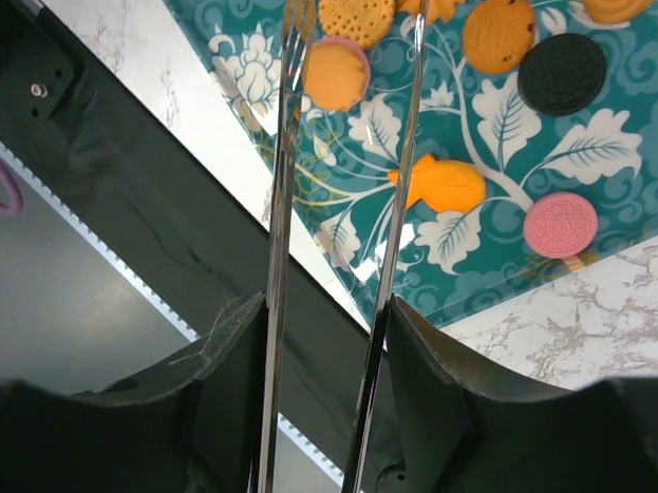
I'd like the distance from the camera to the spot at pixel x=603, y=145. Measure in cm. 25.5 cm
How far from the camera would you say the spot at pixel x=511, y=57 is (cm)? 24.5 cm
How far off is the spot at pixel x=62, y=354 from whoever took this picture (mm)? 411 mm
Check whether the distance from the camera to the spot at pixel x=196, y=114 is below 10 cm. no
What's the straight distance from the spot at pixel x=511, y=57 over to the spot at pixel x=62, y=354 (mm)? 467 mm
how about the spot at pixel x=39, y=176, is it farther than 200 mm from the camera yes
